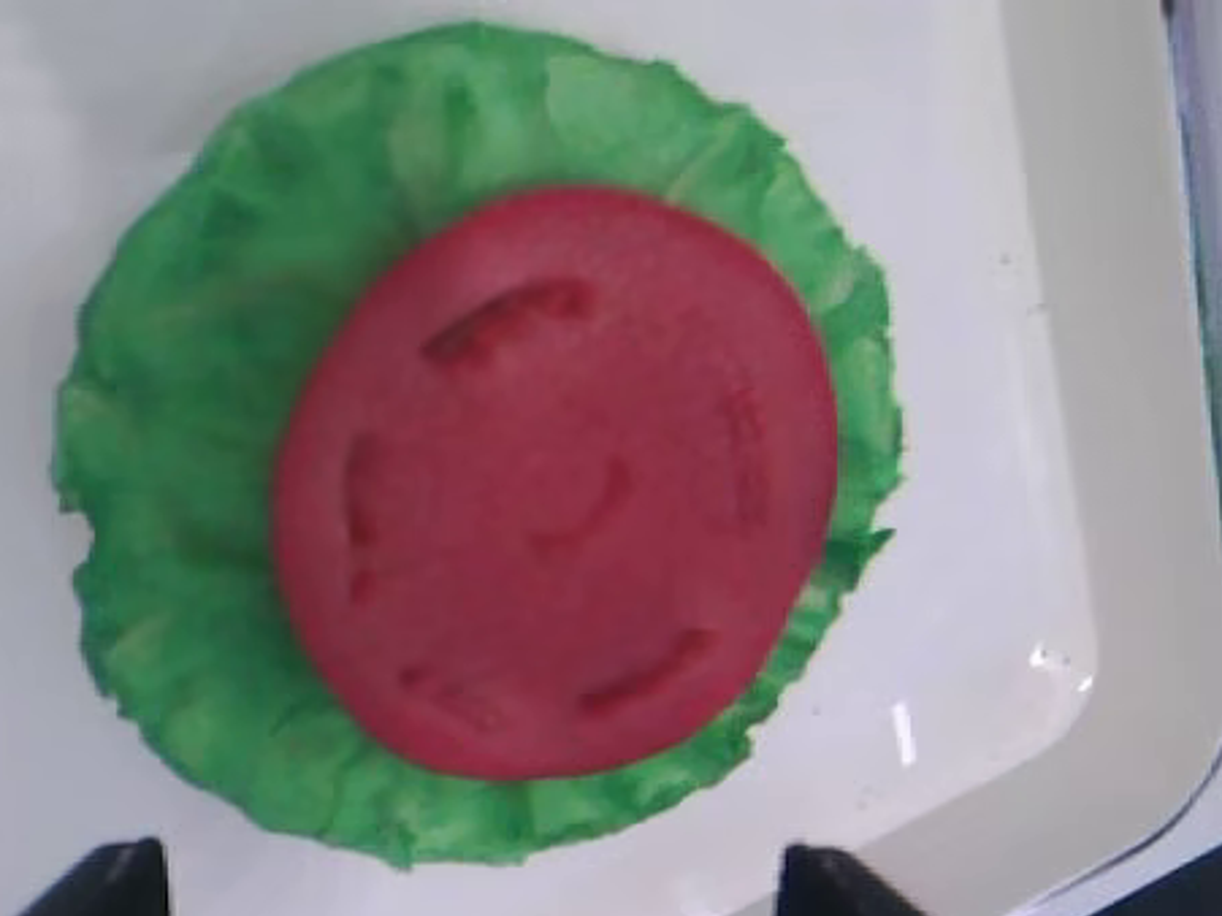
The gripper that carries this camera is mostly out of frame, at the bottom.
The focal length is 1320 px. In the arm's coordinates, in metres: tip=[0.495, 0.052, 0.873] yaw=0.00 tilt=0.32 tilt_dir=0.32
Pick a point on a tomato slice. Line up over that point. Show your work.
Tomato slice: pixel (556, 462)
Spot straight below the gripper: (329, 676)
Offset right in the image ≈ 0.031 m
Offset up in the image ≈ 0.028 m
Image right, in the arm's axes = (cos(yaw), sin(yaw)) = (cos(0.00), sin(0.00)) = (1.000, 0.000)
Image up, in the arm's axes = (-sin(yaw), cos(yaw)) = (0.000, 1.000)
Move = offset right · image right + offset up · image up = 0.031 · (1.000, 0.000) + 0.028 · (0.000, 1.000) = (0.031, 0.028) m
Target = tip + move = (0.495, 0.052) + (0.031, 0.028) = (0.526, 0.080) m
Distance to move = √(0.031² + 0.028²) = 0.042 m
Already lined up (within 0.02 m)? 0.042 ≥ 0.02, so no
